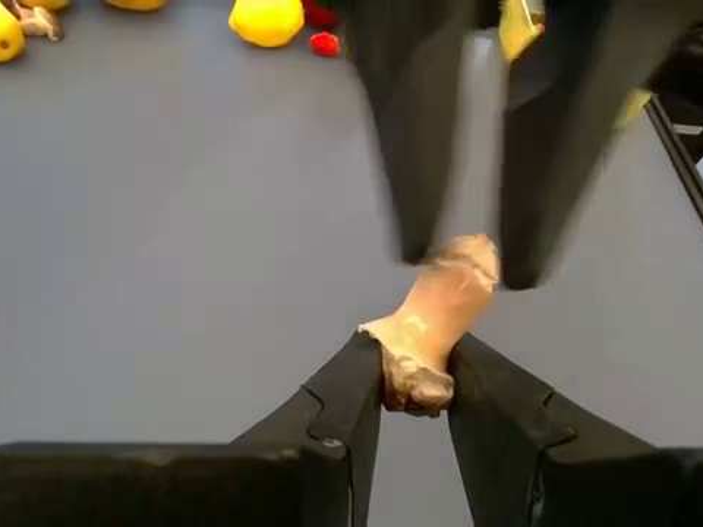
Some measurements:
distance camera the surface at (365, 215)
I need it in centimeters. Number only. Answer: 36.3
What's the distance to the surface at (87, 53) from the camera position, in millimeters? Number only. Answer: 447
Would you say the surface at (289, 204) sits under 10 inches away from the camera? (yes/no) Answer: no
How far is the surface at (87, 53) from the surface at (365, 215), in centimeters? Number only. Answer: 31.1
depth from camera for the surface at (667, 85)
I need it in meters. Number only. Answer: 0.149
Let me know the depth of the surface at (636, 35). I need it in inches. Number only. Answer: 3.5
